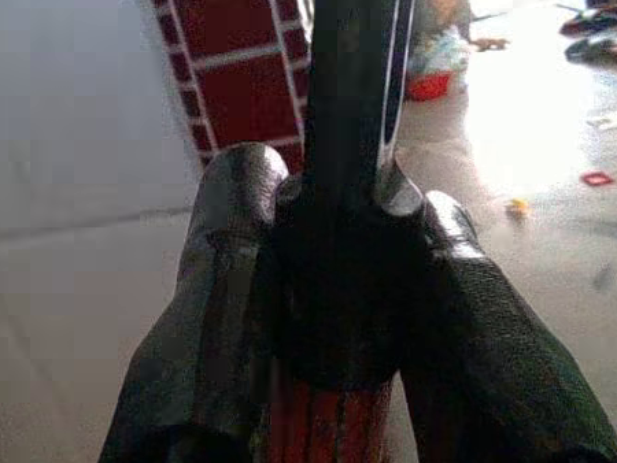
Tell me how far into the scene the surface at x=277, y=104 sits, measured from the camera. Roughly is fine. About 283 mm.
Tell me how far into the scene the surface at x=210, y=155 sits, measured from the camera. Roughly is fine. About 303 mm.
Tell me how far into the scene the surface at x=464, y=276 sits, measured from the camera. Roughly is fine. About 72 mm.
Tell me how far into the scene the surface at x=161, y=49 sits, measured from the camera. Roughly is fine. About 275 mm.
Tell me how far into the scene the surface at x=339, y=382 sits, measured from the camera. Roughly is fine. About 84 mm.
